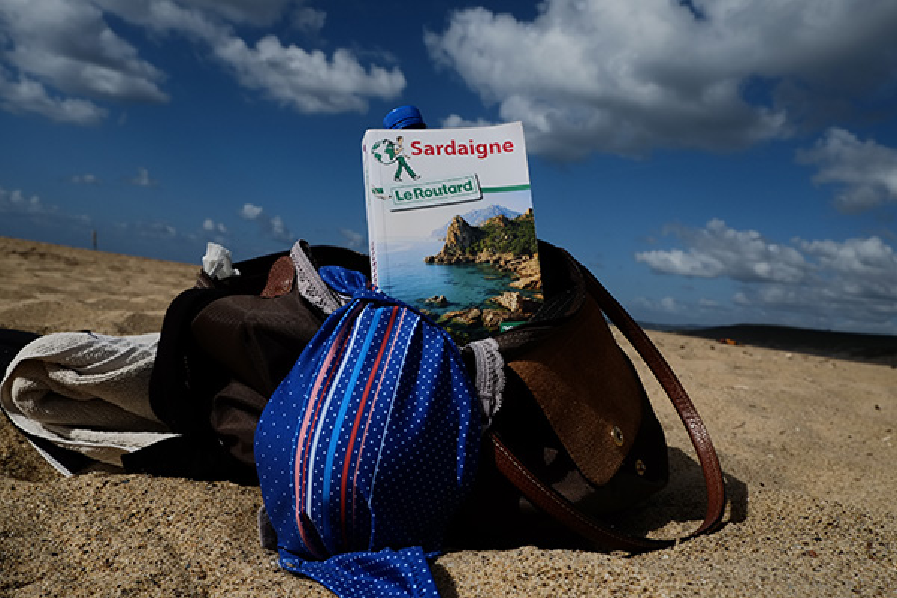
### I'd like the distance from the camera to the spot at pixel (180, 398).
706 millimetres

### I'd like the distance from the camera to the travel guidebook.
697 millimetres

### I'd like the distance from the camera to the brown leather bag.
676 millimetres

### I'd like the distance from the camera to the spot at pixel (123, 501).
681 millimetres

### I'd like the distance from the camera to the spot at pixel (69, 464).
784 millimetres

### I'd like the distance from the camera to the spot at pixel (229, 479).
739 millimetres

